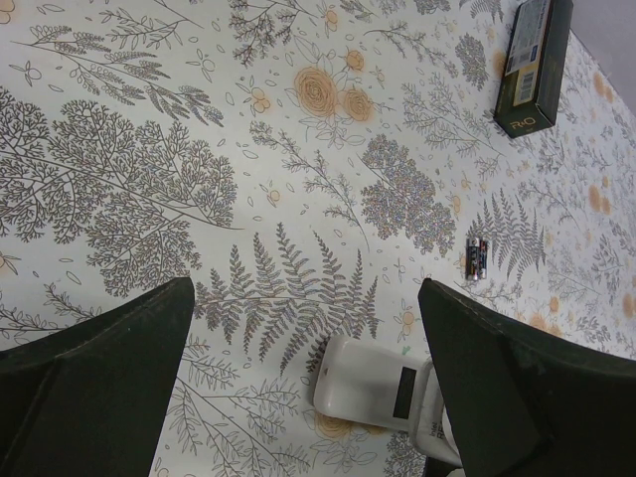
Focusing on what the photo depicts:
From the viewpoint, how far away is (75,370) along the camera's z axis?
0.08 m

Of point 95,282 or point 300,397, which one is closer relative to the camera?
point 95,282

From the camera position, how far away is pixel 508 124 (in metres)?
0.43

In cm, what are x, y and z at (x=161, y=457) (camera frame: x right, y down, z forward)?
(-8.2, 11.9, 21.3)

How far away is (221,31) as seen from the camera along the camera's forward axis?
10.19 inches

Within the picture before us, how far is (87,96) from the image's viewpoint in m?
0.21

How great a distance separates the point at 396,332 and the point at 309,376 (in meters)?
0.09

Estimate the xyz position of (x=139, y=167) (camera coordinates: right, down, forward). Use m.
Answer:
(-0.098, -0.043, 0.222)

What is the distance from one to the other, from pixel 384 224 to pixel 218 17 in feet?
0.64

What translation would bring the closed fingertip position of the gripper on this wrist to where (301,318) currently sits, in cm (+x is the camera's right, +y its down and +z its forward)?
(-0.5, 3.5, 12.2)

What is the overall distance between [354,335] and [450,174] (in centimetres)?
19.2

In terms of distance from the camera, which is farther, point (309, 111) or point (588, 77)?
point (588, 77)

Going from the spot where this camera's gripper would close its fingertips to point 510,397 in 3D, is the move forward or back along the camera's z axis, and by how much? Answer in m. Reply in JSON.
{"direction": "back", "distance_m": 0.066}

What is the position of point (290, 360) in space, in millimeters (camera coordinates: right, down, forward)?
(-13, 80, 264)

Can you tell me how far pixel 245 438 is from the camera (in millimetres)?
240

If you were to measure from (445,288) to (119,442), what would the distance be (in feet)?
0.34

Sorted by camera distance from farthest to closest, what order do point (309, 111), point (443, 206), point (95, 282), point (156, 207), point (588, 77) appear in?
1. point (588, 77)
2. point (443, 206)
3. point (309, 111)
4. point (156, 207)
5. point (95, 282)

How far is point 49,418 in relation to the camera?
0.07 meters

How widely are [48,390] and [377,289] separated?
26.4cm

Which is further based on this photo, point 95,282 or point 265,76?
point 265,76

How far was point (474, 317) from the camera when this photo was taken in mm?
102

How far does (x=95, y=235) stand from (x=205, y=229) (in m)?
0.06

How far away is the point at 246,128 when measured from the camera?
0.862ft

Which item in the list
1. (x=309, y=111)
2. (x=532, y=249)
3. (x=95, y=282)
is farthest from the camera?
(x=532, y=249)

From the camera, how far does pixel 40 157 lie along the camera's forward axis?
0.20 meters

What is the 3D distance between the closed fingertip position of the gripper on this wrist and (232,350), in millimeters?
115

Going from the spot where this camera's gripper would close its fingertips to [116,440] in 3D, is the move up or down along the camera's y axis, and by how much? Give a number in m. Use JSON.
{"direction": "down", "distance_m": 0.030}
